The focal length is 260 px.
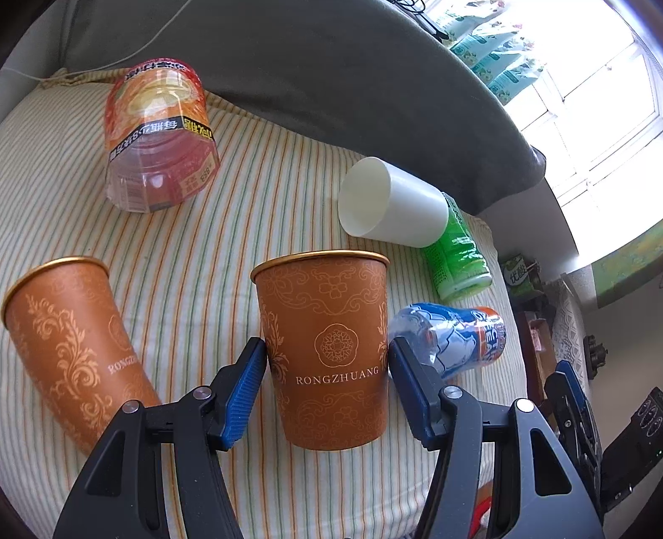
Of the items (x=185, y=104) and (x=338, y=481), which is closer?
(x=185, y=104)

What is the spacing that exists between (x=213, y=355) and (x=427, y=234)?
0.21 meters

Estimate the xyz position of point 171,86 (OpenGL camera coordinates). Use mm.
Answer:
(-99, 115, -107)

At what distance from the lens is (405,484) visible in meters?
0.15

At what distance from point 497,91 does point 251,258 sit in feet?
2.01

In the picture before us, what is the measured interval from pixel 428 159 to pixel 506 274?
0.51 m

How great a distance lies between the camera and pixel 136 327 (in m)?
0.12

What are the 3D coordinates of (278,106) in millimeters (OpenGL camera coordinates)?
(-66, 206, -276)

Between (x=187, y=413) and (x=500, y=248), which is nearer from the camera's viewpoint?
(x=187, y=413)

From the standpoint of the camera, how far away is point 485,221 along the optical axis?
51.9 cm

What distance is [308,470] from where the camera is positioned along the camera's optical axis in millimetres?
132

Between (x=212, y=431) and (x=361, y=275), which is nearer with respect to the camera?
(x=212, y=431)

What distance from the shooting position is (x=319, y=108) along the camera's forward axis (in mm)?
287

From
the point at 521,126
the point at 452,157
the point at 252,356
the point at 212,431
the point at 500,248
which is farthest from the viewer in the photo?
the point at 521,126

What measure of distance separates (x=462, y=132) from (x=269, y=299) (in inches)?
15.06

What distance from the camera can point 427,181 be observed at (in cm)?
41.0

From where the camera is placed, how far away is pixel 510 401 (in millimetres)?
274

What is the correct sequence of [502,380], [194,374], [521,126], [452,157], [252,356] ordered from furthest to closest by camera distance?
[521,126] > [452,157] > [502,380] > [194,374] > [252,356]

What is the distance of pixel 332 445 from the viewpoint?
0.09 meters

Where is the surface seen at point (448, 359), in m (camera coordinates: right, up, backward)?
(0.081, -0.062, -0.158)

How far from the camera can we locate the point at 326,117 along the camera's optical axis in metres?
0.30

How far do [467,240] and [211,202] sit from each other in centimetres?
24.9

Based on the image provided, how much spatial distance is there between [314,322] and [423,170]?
14.99 inches
